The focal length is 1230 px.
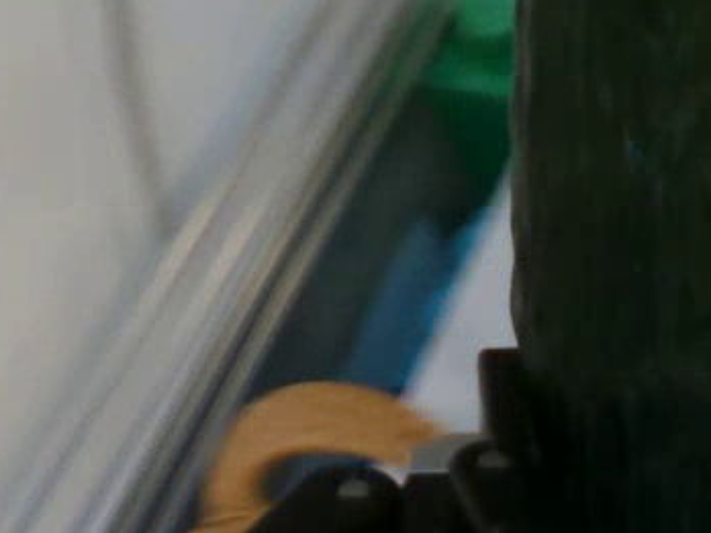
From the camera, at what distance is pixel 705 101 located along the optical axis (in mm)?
138

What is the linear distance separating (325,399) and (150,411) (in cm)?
23.6

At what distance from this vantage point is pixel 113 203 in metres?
0.65

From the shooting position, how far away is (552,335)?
154mm

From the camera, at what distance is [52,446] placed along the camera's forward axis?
2.078 feet

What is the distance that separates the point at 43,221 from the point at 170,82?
10.3 cm

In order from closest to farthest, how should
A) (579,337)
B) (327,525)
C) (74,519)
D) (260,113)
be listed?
(327,525)
(579,337)
(74,519)
(260,113)

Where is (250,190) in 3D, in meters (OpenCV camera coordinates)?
(-0.057, -0.041, 0.671)

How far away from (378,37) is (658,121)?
0.57m

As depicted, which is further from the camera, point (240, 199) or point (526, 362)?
point (240, 199)

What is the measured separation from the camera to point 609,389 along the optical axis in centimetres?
15.1

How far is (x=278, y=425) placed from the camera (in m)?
0.43

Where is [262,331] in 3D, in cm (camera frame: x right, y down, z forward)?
(-5.0, 3.5, 66.8)

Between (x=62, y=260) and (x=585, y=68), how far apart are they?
0.52 meters

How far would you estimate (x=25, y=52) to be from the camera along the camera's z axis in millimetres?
582

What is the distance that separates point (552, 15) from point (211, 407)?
0.52 metres

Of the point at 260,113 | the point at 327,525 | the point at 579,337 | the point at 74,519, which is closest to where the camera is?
the point at 327,525

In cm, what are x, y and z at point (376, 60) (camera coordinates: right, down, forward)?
(1.2, -11.8, 70.0)

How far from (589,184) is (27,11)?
480mm

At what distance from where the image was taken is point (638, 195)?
0.465 ft

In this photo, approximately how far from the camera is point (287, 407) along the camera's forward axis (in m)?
0.42

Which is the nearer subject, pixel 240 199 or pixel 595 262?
pixel 595 262

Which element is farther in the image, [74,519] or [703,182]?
[74,519]
